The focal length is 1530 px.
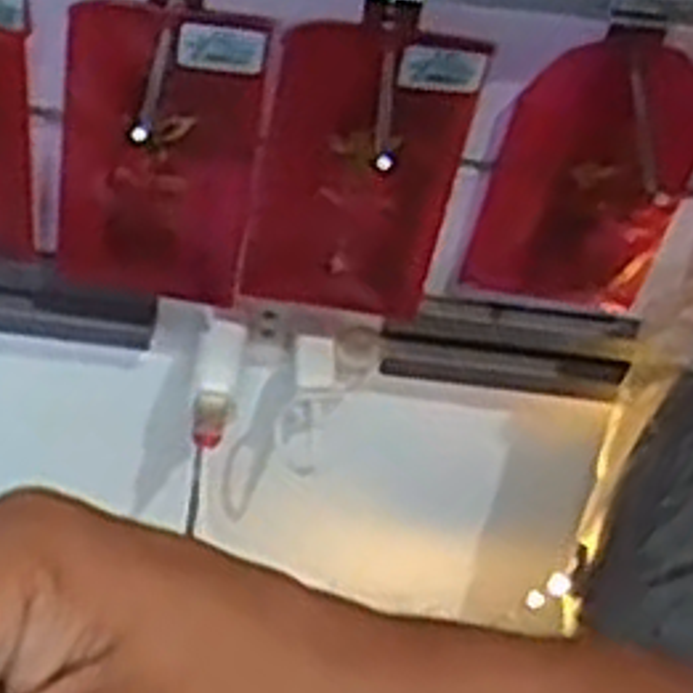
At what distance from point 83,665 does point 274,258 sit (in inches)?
17.86

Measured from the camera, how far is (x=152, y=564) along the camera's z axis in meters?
0.28

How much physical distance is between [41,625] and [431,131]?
423mm

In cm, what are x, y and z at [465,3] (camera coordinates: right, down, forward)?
(5.0, -14.2, 62.7)

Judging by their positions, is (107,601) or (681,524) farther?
(681,524)

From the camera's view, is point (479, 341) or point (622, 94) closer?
point (622, 94)

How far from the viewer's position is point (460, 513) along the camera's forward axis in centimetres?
95.2

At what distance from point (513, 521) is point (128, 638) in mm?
710

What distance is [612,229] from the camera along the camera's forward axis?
70.9 cm

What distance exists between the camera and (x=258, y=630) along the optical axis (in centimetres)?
27.8

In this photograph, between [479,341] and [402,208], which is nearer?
[402,208]

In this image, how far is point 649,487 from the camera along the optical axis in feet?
2.45

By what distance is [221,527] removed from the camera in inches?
38.10

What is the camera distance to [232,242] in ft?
2.30

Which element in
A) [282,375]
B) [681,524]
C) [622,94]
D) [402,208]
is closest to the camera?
[622,94]

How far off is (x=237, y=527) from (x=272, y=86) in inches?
15.71

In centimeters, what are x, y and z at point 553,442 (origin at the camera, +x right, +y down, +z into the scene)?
(11.7, 5.3, 88.7)

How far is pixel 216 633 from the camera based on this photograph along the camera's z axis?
27.4 cm

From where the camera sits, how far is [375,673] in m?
0.29

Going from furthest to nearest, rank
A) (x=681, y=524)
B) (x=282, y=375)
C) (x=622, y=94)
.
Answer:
(x=282, y=375), (x=681, y=524), (x=622, y=94)

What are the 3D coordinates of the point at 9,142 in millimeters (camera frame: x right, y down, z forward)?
(-152, -92, 679)

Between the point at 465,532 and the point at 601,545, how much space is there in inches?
7.21

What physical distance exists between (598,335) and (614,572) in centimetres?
12.3
